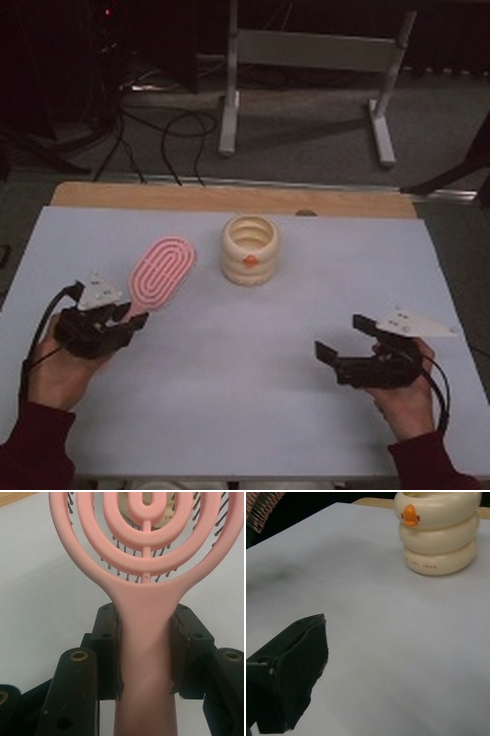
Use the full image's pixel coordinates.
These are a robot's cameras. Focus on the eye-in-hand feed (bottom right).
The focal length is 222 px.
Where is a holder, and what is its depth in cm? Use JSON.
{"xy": [438, 535], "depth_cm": 25.1}
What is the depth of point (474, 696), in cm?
17.5
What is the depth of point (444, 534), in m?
0.250
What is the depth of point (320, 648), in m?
0.082
